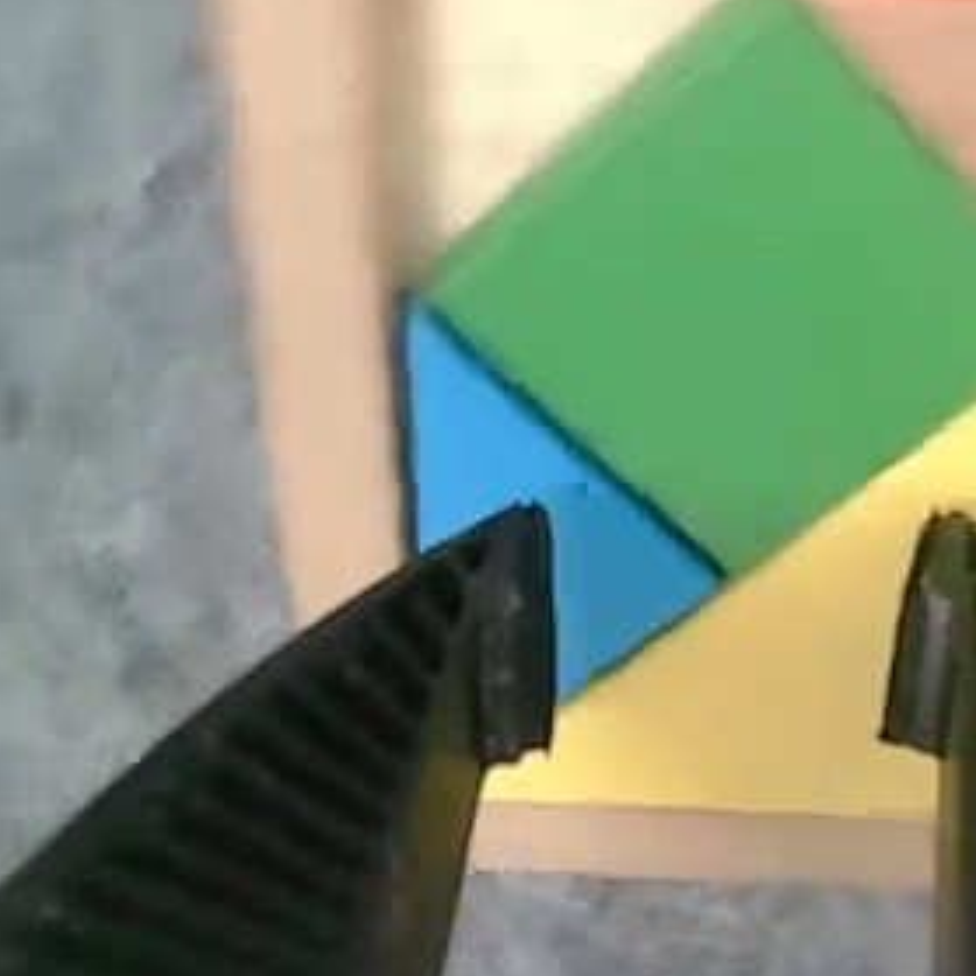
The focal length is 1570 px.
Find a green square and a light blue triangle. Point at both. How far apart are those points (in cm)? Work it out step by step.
Green square: pixel (750, 281), depth ≈ 11.9 cm
Light blue triangle: pixel (484, 446), depth ≈ 12.7 cm
Difference in the image plane ≈ 2.5 cm
Depth difference = 12.7 - 11.9 = 0.8 cm
Total distance = √(difference in the image plane² + depth difference²) = √(2.5² + 0.8²) = 2.6 cm
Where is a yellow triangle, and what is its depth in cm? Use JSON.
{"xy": [750, 708], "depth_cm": 13.8}
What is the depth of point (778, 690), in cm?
13.7
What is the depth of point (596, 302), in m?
0.12
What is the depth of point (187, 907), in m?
0.09
